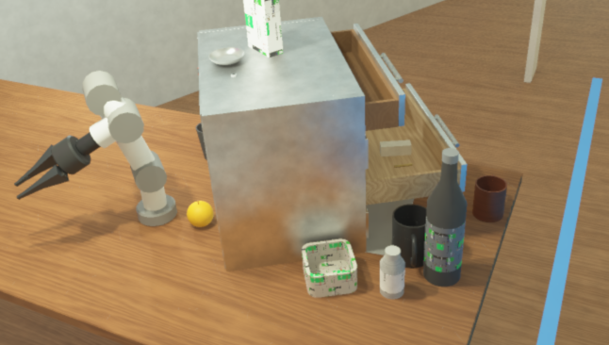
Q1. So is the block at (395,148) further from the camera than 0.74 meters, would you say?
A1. Yes.

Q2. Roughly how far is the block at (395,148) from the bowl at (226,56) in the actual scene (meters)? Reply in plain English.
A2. Measured point to point, the block at (395,148) and the bowl at (226,56) are 0.46 meters apart.

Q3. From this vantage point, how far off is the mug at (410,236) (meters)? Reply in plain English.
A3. The picture puts the mug at (410,236) at a depth of 1.33 meters.

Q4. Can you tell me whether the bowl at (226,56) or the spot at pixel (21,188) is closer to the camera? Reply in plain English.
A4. Between the bowl at (226,56) and the spot at pixel (21,188), the one more in the foreground is the bowl at (226,56).

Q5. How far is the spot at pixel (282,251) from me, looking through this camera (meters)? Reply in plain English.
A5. From the lens, the spot at pixel (282,251) is about 1.39 meters away.

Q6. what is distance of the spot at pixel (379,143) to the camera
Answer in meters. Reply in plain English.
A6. The spot at pixel (379,143) has a depth from the camera of 1.60 meters.

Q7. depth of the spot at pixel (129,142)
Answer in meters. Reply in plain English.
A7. The depth of the spot at pixel (129,142) is 1.43 meters.

